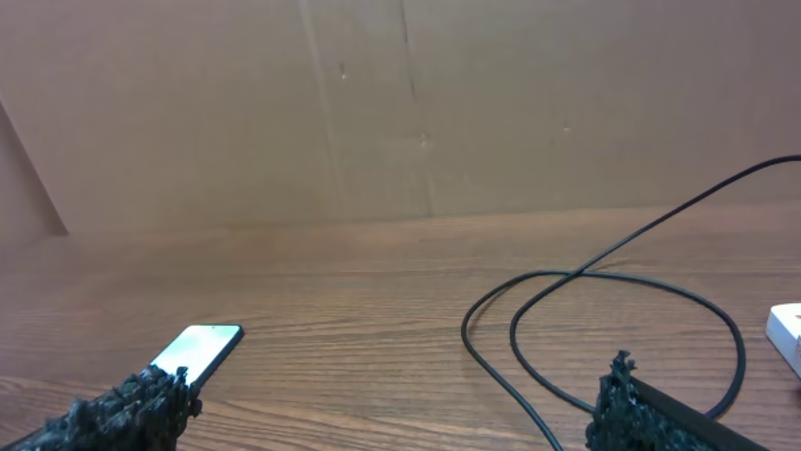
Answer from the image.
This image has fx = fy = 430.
For alignment with the phone, the direction of travel is left.
Looking through the camera, the phone is about 44 centimeters away.
Looking down the gripper's axis, the fingertips are behind the white plug by 19 centimeters.
For the fingers to line up with the white plug, the hand should shift 29 centimeters right.
